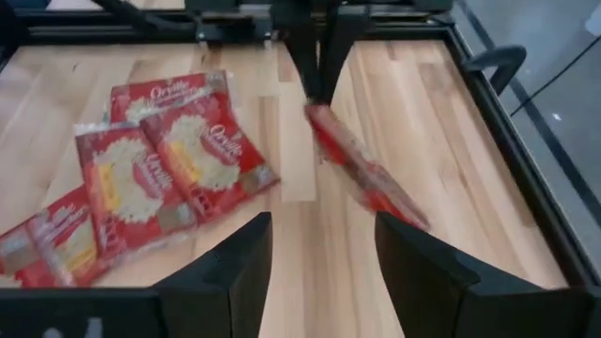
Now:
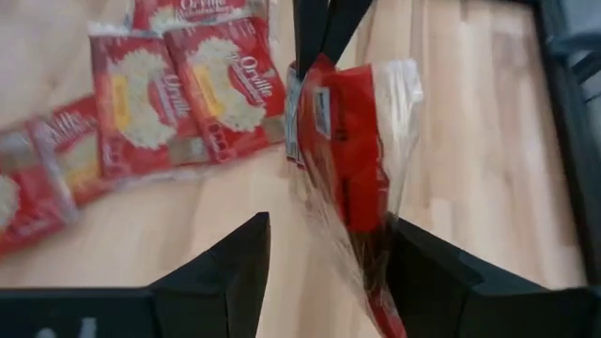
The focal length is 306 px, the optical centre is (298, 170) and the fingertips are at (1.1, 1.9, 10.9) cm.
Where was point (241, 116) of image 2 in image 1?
[219, 177]
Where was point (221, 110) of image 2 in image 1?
[200, 175]
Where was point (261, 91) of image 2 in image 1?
[232, 152]
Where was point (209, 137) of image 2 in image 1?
[194, 201]
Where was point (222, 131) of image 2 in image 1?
[204, 193]
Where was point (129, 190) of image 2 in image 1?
[128, 263]
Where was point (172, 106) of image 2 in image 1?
[156, 181]
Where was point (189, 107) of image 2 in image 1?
[171, 178]
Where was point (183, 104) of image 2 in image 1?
[166, 177]
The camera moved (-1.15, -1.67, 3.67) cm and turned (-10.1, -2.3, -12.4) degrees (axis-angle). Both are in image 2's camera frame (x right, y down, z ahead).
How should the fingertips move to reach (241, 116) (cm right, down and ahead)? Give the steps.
In image 1: (219, 177)
Lens distortion: small
With the camera's turn undone = (219, 177) rotated by (10.1, 2.3, 12.4) degrees = (237, 107)
Disparity in y = 107 − 116 = -9 px, too small to triangulate
Depth ≈ 32.5 cm
Right of the camera = (x − centre x) × depth ÷ focal length = (241 − 298) × 32.5 ÷ 306 = -6.1 cm
Down from the camera = (y − centre y) × depth ÷ focal length = (116 − 170) × 32.5 ÷ 306 = -5.7 cm
From the fingertips = (right, down, depth) − fingertips = (-6.1, -5.7, 32.5) − (1.1, 1.9, 10.9) = (-7.2, -7.6, 21.6) cm
If I closed now, would that point be between the fingertips? no
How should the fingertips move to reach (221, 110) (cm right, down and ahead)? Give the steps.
In image 1: (200, 175)
Lens distortion: small
With the camera's turn undone = (200, 175) rotated by (10.1, 2.3, 12.4) degrees = (219, 101)
Disparity in y = 101 − 110 = -9 px, too small to triangulate
Depth ≈ 32.1 cm
Right of the camera = (x − centre x) × depth ÷ focal length = (221 − 298) × 32.1 ÷ 306 = -8.1 cm
Down from the camera = (y − centre y) × depth ÷ focal length = (110 − 170) × 32.1 ÷ 306 = -6.3 cm
From the fingertips = (right, down, depth) − fingertips = (-8.1, -6.3, 32.1) − (1.1, 1.9, 10.9) = (-9.2, -8.2, 21.2) cm
If I closed now, would that point be between the fingertips? no
